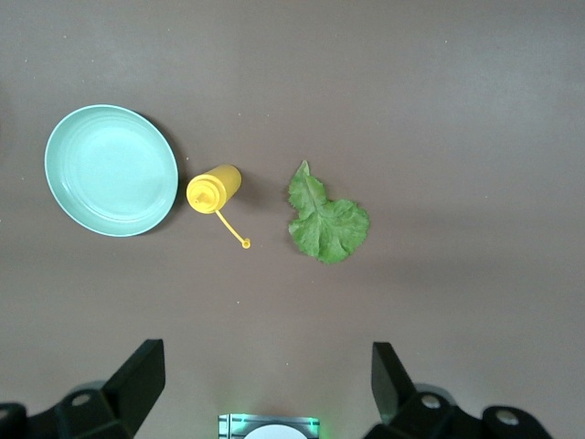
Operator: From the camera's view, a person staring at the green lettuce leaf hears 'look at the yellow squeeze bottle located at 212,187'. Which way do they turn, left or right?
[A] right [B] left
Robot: B
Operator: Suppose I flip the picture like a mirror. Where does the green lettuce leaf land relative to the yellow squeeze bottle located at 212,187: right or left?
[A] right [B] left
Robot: B
